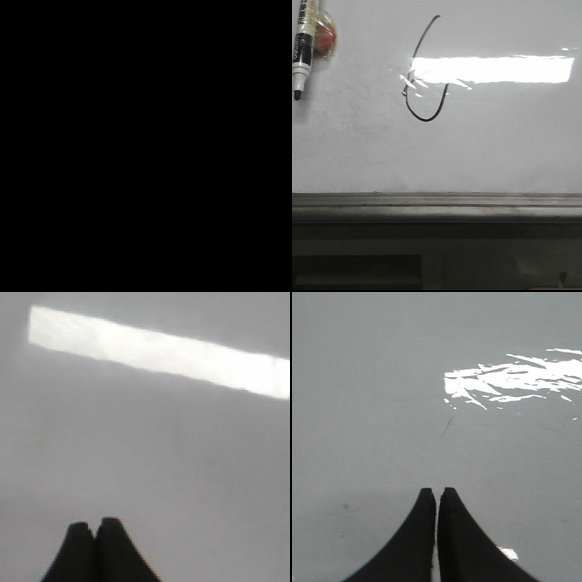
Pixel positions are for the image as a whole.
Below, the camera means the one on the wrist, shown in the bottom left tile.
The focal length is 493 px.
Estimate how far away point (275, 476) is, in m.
0.203
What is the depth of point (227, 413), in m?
0.209
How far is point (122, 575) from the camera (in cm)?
8.8
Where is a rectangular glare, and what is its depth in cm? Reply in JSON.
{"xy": [162, 349], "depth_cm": 21.7}
